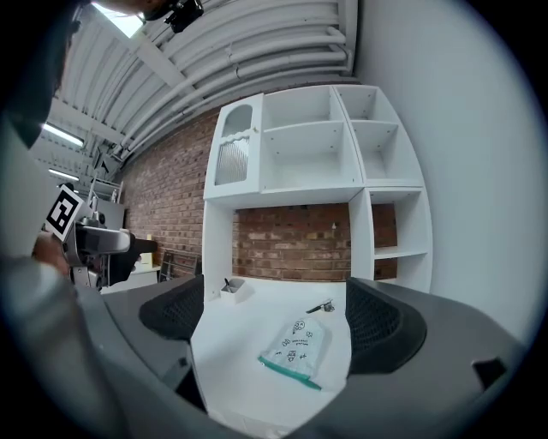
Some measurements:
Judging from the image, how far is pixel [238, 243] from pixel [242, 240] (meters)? A string stretched from pixel [238, 243] to pixel [242, 240] would measure 0.038m.
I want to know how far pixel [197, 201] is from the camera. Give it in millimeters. The distance from the camera to pixel [197, 201] is 1012mm.
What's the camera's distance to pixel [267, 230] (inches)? From the viewpoint of this photo, pixel [267, 230] is 32.0in away.
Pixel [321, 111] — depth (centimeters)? From where the picture was taken, pixel [321, 111] is about 68.7cm away.
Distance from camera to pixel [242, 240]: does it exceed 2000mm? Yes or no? No.
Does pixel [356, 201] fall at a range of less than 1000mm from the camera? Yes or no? Yes.
